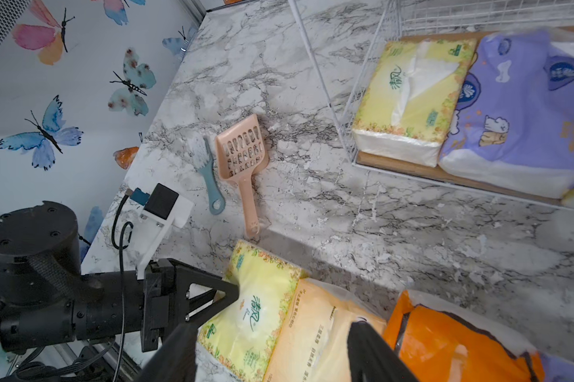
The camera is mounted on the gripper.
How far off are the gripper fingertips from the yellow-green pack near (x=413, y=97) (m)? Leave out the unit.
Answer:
0.280
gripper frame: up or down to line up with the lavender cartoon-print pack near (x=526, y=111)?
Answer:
up
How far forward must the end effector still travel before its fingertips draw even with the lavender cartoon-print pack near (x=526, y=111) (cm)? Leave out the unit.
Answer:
17.6
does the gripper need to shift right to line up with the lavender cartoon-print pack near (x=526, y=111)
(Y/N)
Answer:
Y.
